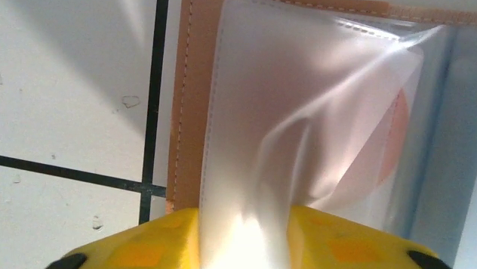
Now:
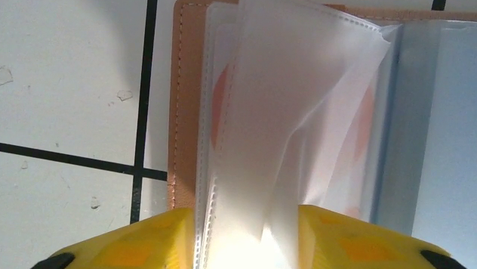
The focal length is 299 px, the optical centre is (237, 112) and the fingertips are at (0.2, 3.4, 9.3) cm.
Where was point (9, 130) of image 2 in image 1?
out of view
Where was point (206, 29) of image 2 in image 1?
[220, 23]
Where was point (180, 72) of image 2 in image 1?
[186, 71]
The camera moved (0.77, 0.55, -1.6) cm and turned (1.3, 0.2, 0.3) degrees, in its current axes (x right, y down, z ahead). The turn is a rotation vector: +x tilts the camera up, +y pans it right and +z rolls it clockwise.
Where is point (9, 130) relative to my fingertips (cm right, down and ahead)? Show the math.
Same point in image 1: out of view, so can't triangulate
Depth by eye ~ 12.6 cm
Right of the camera = (x - centre x) * depth / focal length = (9 - 237) * 12.6 / 299 = -9.6 cm
Down from the camera = (y - centre y) * depth / focal length = (130 - 112) * 12.6 / 299 = 0.8 cm
Offset = (right, down, depth) - fingertips = (-9.6, 0.8, 12.6) - (0.2, 3.4, 9.3) = (-9.8, -2.6, 3.3) cm
If I closed now, would that point be between the fingertips? no
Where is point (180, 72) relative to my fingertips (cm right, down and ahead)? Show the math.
Same point in image 1: (186, 71)
Lens distortion: small
Without the rotation = (186, 71) rotated by (-1.3, -0.2, -0.3) degrees = (185, 78)
Parallax in y = 78 - 72 = 6 px, too small to triangulate
Depth by eye ~ 11.1 cm
Right of the camera = (x - centre x) * depth / focal length = (180 - 237) * 11.1 / 299 = -2.1 cm
Down from the camera = (y - centre y) * depth / focal length = (72 - 112) * 11.1 / 299 = -1.5 cm
Offset = (right, down, depth) - fingertips = (-2.1, -1.5, 11.1) - (0.2, 3.4, 9.3) = (-2.3, -4.9, 1.8) cm
If I closed now, would that point be between the fingertips? no
